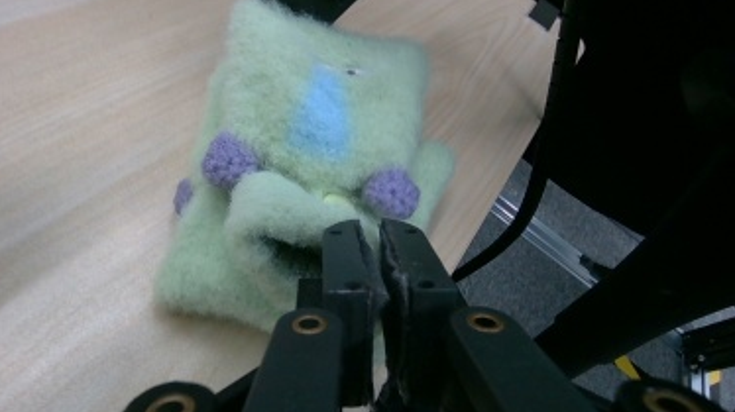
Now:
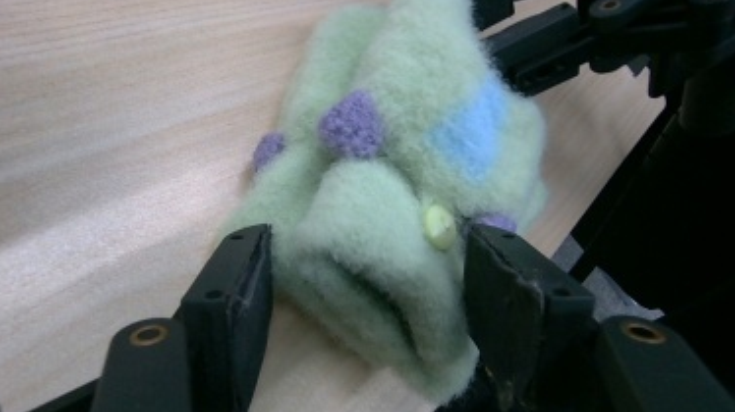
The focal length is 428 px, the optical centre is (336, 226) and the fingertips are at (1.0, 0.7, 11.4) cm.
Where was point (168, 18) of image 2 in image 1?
[79, 103]
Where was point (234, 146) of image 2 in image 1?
[158, 195]
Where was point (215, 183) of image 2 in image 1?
[145, 232]
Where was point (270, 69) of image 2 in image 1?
[180, 121]
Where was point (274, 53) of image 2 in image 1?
[182, 106]
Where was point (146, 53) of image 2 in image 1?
[64, 138]
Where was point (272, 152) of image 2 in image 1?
[187, 195]
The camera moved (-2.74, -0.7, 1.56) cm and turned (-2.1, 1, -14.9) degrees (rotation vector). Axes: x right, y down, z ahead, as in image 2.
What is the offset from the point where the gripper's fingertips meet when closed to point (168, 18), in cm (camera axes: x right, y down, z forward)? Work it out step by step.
Match in image 1: (79, 103)
Lens distortion: small
Corrected for the turn = (79, 103) rotated by (2.1, -1, 14.9) degrees = (109, 20)
Shift in x = 109 - 168 = -59 px
Pixels from centre = 109 - 336 = -227 px
Depth = (focal length * move right - pixels from centre * move ahead) / shift = (428 * (-2.74) - (-227) * 1.56) / (-59) = (-1172.72 - (-354.12)) / (-59) = -818.6 / (-59) = 13.9 cm
Right of the camera = (x - centre x) * depth / focal length = (168 - 336) * 13.9 / 428 = -5.5 cm
Down from the camera = (y - centre y) * depth / focal length = (18 - 226) * 13.9 / 428 = -6.8 cm
Offset = (right, down, depth) - fingertips = (-5.5, -6.8, 13.9) - (1.0, 0.7, 11.4) = (-6.5, -7.5, 2.5) cm
Between the fingers? no
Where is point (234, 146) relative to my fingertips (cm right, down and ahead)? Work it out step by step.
Match in image 1: (158, 195)
Lens distortion: small
Corrected for the turn = (158, 195) rotated by (2.1, -1, 14.9) degrees = (165, 133)
Shift in x = 165 - 234 = -69 px
Pixels from centre = 165 - 336 = -171 px
Depth = (focal length * move right - pixels from centre * move ahead) / shift = (428 * (-2.74) - (-171) * 1.56) / (-69) = (-1172.72 - (-266.76)) / (-69) = -905.96 / (-69) = 13.1 cm
Right of the camera = (x - centre x) * depth / focal length = (234 - 336) * 13.1 / 428 = -3.1 cm
Down from the camera = (y - centre y) * depth / focal length = (146 - 226) * 13.1 / 428 = -2.4 cm
Offset = (right, down, depth) - fingertips = (-3.1, -2.4, 13.1) - (1.0, 0.7, 11.4) = (-4.1, -3.1, 1.7) cm
Between the fingers? no
